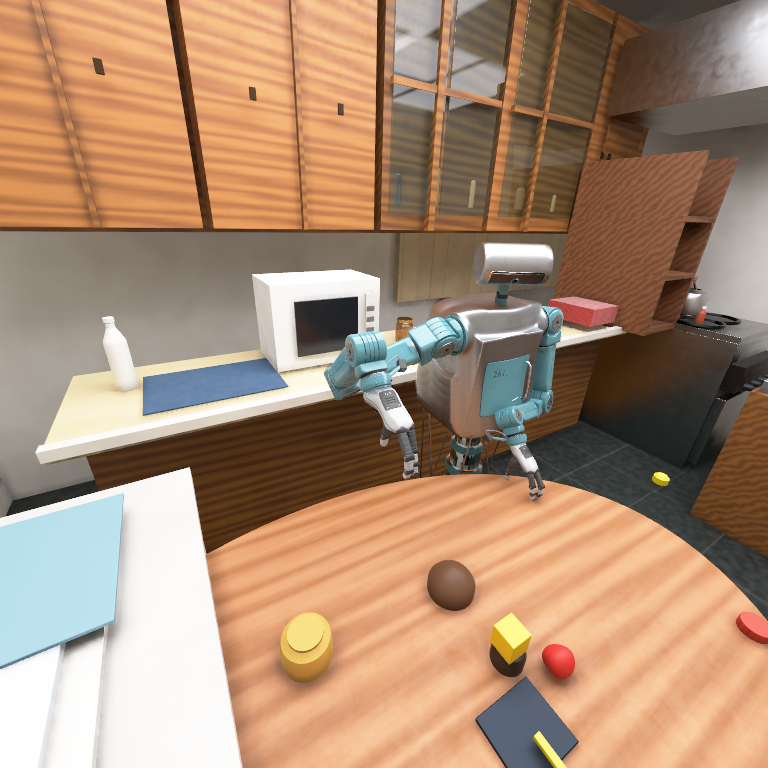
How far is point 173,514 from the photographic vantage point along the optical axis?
85.9 cm

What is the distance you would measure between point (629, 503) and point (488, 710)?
6.881ft

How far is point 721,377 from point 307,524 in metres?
2.688

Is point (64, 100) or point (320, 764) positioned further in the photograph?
point (64, 100)

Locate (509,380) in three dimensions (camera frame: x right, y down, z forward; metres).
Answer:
(0.408, -0.011, 1.187)

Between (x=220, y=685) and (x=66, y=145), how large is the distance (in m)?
1.630

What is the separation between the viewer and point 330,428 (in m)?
1.751

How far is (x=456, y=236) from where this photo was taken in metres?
2.912

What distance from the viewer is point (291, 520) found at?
1036 millimetres

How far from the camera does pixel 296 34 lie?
1394 millimetres

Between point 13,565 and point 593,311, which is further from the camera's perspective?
point 593,311

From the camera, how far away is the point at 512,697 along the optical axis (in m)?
0.662

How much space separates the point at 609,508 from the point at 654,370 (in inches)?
78.69

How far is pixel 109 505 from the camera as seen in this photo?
0.817 metres

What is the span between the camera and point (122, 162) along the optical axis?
51.21 inches

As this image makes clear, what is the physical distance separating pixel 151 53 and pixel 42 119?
0.415 m

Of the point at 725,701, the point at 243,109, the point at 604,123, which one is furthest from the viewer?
the point at 604,123

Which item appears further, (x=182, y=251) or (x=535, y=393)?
(x=182, y=251)

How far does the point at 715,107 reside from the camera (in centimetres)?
207.8

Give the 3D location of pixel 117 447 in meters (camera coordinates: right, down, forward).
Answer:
(-0.836, 0.199, 1.146)

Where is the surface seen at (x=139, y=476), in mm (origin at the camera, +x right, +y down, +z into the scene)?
(-924, 350, 1381)

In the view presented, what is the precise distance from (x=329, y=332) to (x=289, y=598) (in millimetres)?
1066

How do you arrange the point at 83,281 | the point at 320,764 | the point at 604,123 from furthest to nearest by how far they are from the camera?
the point at 604,123 > the point at 83,281 > the point at 320,764
